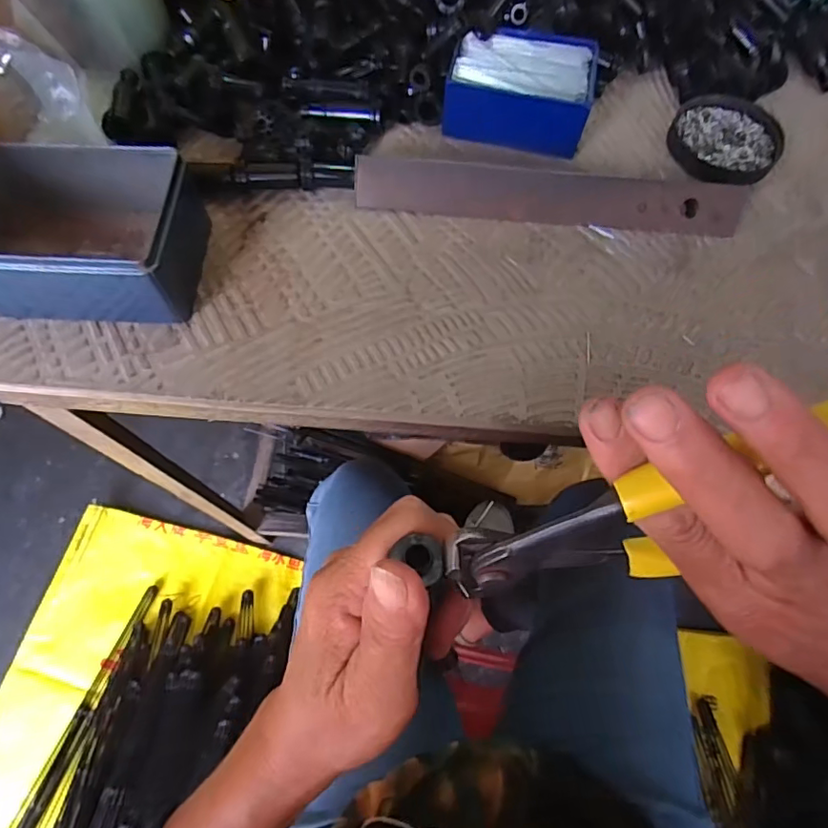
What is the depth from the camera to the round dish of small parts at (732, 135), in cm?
43.7
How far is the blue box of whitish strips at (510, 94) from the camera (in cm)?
42.4
